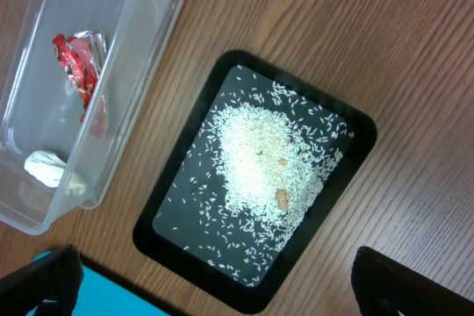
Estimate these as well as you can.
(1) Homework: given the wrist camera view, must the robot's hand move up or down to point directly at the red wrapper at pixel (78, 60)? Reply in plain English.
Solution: Direction: up.
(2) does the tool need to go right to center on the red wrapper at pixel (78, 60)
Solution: no
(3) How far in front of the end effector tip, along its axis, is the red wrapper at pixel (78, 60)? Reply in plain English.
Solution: 29.5 cm.
